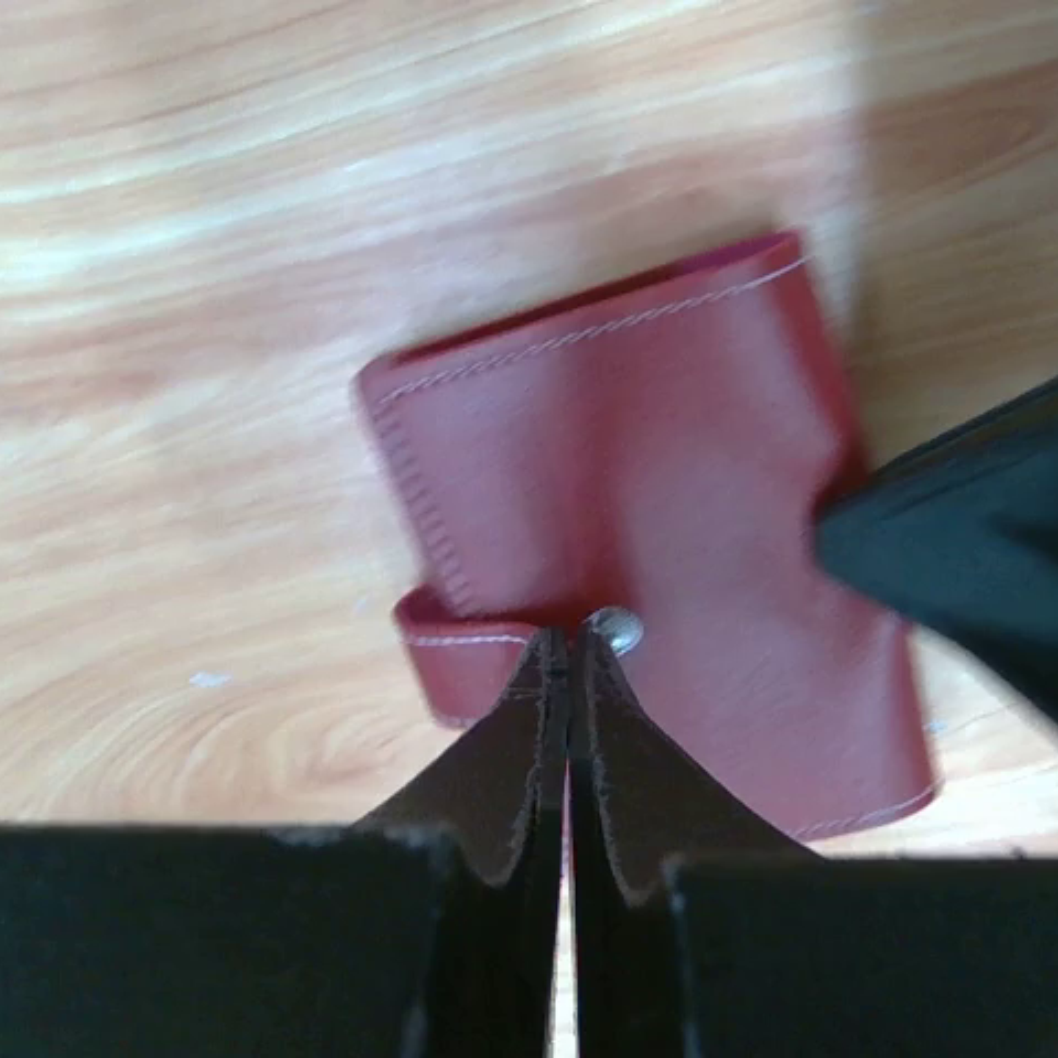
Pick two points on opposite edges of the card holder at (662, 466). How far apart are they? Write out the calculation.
Real size ≈ 7.4 cm
Opposite edges: (402, 628), (812, 531)
Size in the image = √((812 − 402)² + (628 − 531)²) = 421 px
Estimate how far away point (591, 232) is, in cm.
15.3
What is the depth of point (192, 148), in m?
0.153
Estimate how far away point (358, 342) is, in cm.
16.4
